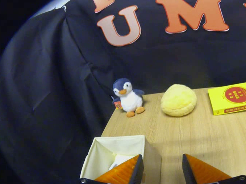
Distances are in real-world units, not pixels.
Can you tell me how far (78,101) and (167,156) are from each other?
33.53 inches

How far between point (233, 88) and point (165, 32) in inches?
20.14

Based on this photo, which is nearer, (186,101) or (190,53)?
(186,101)

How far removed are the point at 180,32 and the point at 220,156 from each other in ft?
2.317

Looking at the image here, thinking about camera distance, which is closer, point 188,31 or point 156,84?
point 188,31

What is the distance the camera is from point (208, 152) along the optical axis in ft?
0.907

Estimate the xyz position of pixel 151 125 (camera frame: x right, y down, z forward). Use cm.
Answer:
(12.9, 17.8, 51.5)

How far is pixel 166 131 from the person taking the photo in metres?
0.449

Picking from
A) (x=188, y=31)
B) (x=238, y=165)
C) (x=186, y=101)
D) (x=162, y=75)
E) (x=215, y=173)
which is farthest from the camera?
(x=162, y=75)

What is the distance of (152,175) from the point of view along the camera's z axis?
0.792ft

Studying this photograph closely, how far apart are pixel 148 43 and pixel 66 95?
0.744 metres

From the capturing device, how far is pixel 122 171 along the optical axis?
96 mm

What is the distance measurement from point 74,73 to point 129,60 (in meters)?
0.467

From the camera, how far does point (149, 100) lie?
684 mm

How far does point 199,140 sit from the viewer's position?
33.3cm

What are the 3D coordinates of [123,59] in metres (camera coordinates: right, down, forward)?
(-0.008, -0.269, 0.832)

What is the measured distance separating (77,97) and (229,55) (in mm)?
1136

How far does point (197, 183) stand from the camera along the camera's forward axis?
0.052 metres

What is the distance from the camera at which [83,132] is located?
3.160 ft

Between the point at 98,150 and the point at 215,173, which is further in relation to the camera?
the point at 98,150

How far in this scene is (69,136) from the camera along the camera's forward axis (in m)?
0.833

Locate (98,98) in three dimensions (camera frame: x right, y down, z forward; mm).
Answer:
(-218, 56, 1046)

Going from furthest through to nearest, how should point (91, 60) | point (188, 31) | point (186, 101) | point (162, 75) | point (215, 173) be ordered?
point (91, 60) > point (162, 75) > point (188, 31) > point (186, 101) > point (215, 173)
